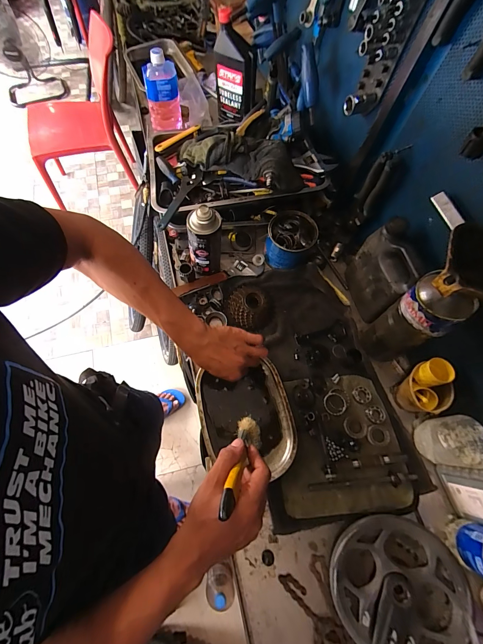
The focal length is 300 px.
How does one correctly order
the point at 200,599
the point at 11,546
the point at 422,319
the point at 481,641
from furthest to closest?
the point at 200,599 > the point at 481,641 > the point at 422,319 > the point at 11,546

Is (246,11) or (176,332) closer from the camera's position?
(176,332)

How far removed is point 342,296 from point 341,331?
0.077m

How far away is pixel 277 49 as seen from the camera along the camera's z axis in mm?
617

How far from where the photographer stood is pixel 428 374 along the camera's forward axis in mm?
530

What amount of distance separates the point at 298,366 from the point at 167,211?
40.9 centimetres

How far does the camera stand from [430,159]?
1.593 feet

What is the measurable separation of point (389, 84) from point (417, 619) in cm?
81.6

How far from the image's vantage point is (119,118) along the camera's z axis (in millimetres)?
2043

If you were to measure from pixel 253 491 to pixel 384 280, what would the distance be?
395 millimetres

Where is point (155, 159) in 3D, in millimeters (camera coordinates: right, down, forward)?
(-207, -392, 671)

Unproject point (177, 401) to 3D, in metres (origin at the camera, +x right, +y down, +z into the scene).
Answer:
(-0.295, 0.337, 1.361)

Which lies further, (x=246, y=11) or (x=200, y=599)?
(x=200, y=599)

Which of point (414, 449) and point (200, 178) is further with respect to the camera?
point (200, 178)

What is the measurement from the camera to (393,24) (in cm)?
43.2

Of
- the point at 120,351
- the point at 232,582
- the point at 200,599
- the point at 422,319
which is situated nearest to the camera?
the point at 422,319

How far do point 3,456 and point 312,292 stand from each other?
582 mm

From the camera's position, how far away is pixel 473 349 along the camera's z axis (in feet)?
1.599

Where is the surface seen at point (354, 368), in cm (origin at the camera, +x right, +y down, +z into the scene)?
(21.3, 8.1, 62.5)

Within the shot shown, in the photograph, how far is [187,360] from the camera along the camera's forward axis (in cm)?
65.1

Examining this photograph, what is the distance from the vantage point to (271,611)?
48.6 cm

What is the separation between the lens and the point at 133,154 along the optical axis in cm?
198.1

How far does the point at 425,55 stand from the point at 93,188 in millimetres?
1860
